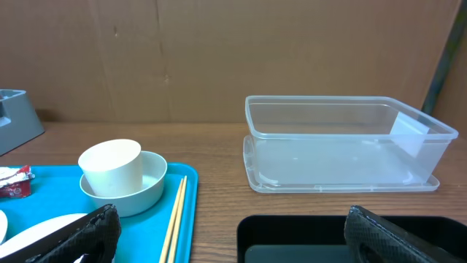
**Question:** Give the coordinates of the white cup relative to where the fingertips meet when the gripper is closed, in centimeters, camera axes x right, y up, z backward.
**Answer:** -16.1, -0.7, -21.8

